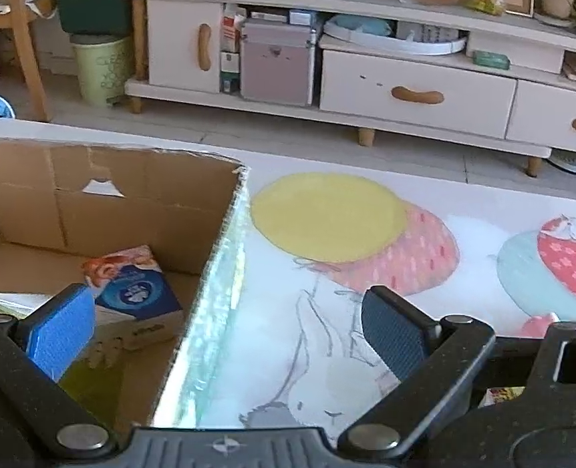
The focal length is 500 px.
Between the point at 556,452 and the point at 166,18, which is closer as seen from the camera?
the point at 556,452

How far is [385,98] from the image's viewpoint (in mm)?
1212

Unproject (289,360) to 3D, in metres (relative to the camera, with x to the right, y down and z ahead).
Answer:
(0.002, 0.084, 0.325)

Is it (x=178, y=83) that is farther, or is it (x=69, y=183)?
(x=178, y=83)

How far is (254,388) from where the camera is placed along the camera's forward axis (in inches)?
11.97

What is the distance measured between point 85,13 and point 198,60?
41.6 cm

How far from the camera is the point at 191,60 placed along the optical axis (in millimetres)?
1260

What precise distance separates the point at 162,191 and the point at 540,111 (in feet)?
3.509

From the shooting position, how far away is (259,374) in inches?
12.36

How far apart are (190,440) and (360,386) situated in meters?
0.261

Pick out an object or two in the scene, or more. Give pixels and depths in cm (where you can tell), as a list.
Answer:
- cardboard box [97, 156]: 33.4 cm
- blue-and-white packet [131, 290]
- printed tablecloth [420, 263]: 41.2 cm
- green carton [4, 303]

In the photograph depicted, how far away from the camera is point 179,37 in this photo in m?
1.227

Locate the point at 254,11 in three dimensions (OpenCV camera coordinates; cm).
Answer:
(-7.6, -55.9, 116.8)

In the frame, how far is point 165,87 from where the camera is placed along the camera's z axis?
4.378 feet

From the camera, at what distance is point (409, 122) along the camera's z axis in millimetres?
1228

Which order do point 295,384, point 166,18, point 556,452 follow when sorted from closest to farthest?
point 556,452
point 295,384
point 166,18

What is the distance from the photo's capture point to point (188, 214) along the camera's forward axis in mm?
351

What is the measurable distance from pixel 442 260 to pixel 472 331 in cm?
33.6
